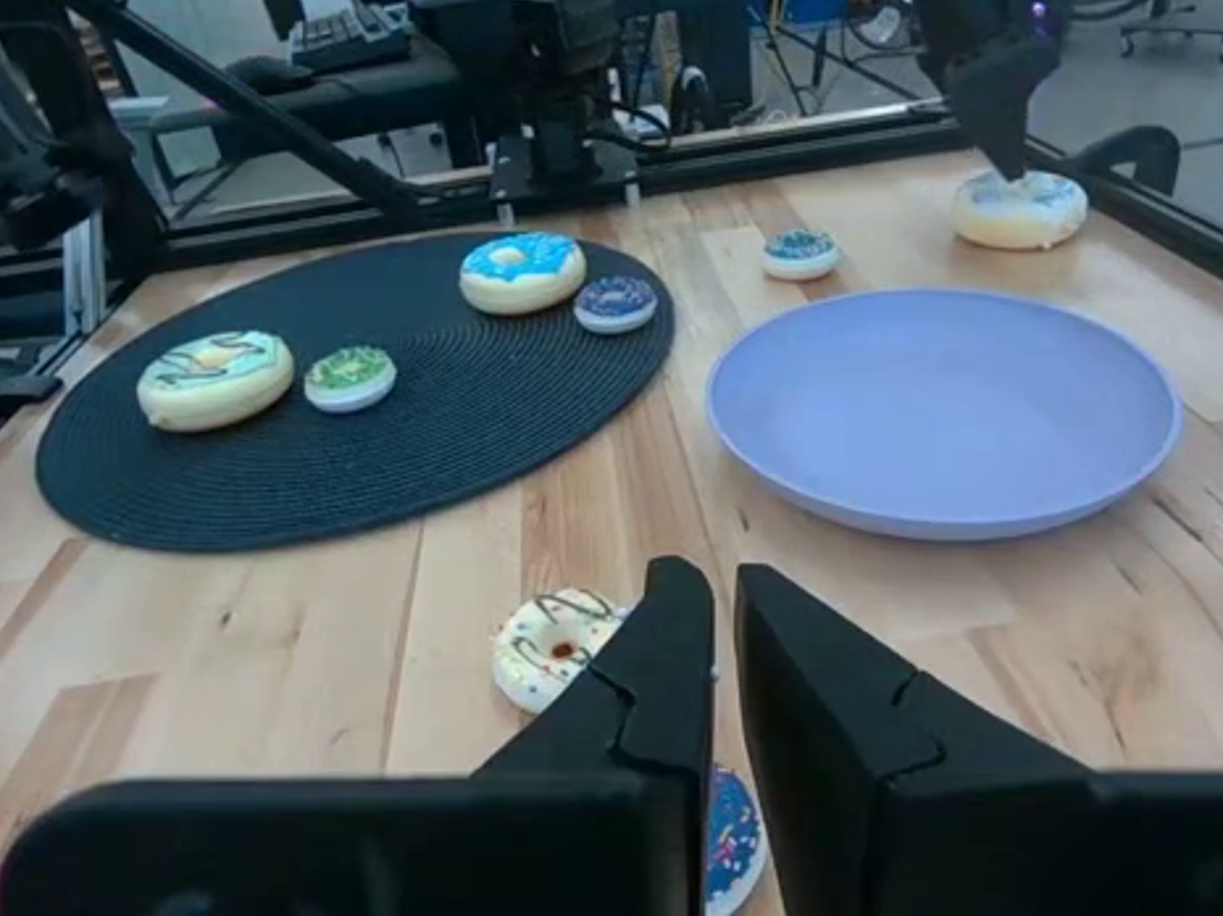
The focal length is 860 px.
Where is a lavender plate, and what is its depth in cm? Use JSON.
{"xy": [942, 414], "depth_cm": 39.3}
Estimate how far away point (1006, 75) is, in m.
0.471
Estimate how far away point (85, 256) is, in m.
0.632
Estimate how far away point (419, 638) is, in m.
0.317
